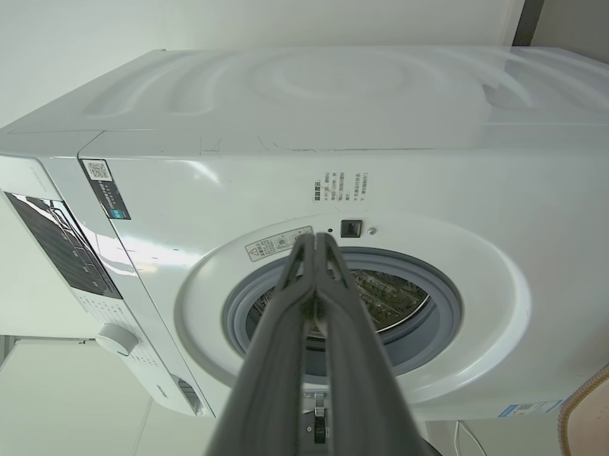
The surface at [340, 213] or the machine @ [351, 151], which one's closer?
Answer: The machine @ [351, 151].
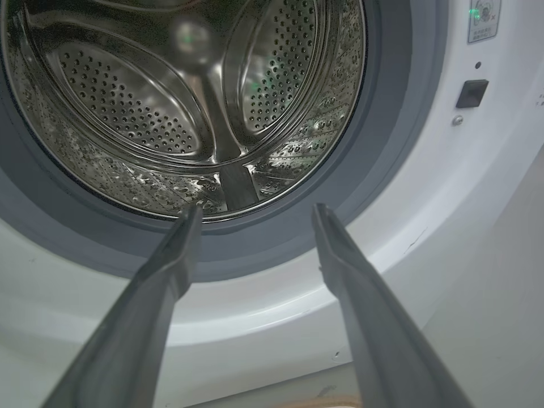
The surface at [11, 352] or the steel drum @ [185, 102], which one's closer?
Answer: The surface at [11, 352].
